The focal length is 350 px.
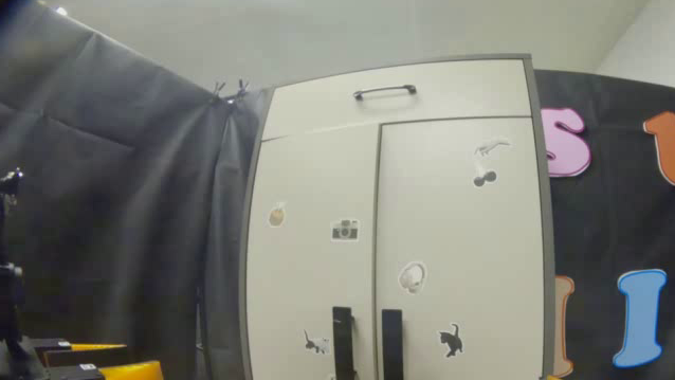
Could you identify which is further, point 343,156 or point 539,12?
point 539,12

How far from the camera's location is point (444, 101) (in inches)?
22.22

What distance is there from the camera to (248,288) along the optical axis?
22.29 inches

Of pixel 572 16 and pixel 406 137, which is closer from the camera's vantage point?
pixel 406 137

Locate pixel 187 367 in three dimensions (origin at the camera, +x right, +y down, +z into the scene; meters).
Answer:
(-0.505, 0.550, 0.834)

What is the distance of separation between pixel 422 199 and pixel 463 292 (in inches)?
6.67

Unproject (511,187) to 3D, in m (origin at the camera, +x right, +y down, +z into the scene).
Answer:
(0.255, -0.009, 0.455)

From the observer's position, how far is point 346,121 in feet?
2.039

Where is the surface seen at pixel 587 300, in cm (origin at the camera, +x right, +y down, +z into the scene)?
(60.3, 29.8, 62.1)

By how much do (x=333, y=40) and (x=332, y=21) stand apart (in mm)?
185

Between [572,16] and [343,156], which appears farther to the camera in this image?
[572,16]

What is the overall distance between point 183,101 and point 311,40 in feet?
4.863

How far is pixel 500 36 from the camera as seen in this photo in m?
1.924

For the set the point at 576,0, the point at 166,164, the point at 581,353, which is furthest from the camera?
the point at 576,0

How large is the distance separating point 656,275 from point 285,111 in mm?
1009

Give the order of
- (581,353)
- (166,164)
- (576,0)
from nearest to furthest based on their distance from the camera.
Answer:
(581,353), (166,164), (576,0)

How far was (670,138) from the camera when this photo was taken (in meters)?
0.630

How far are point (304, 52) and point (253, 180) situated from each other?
2015mm

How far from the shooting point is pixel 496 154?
1.582 feet

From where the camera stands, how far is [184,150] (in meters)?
0.987

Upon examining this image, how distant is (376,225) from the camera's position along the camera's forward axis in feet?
1.669

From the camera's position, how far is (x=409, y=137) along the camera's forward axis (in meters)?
0.547

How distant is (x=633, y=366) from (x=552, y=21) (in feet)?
7.330
